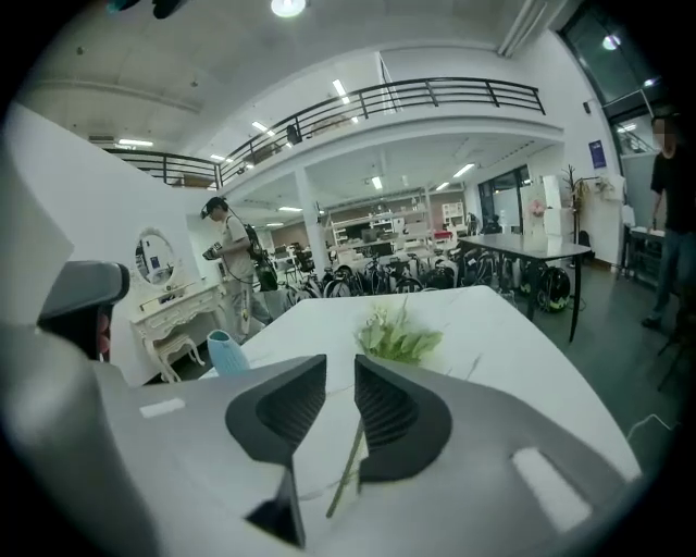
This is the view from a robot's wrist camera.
Checking: how far is the point at (x=231, y=201) from the point at (x=377, y=146) in feet? Answer: The direct distance between the point at (x=231, y=201) and the point at (x=377, y=146) works out to 11.2 ft.
Checking: how far is the point at (x=404, y=146) from the point at (x=223, y=208) in feet? Answer: The direct distance between the point at (x=404, y=146) and the point at (x=223, y=208) works out to 9.6 ft.
Checking: how far is the point at (x=288, y=181) from the point at (x=237, y=268) in feet? Answer: The direct distance between the point at (x=288, y=181) and the point at (x=237, y=268) works out to 8.8 ft.
